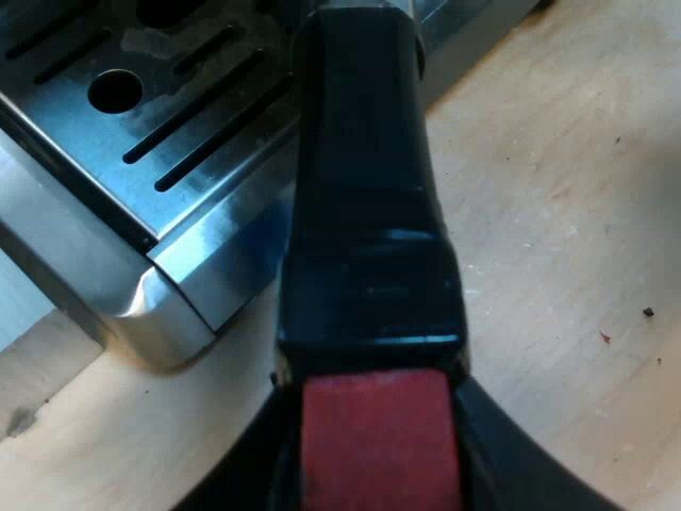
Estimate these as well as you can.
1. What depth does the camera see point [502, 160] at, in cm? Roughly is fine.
Maybe 30cm.
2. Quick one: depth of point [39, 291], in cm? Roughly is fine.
The depth is 21cm.
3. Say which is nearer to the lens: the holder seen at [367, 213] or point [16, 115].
The holder seen at [367, 213], by the look of it.
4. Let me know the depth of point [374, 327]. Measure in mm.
That's 86mm.
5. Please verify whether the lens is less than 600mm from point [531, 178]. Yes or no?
yes
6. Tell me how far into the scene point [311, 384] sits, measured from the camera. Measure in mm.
That's 86mm.
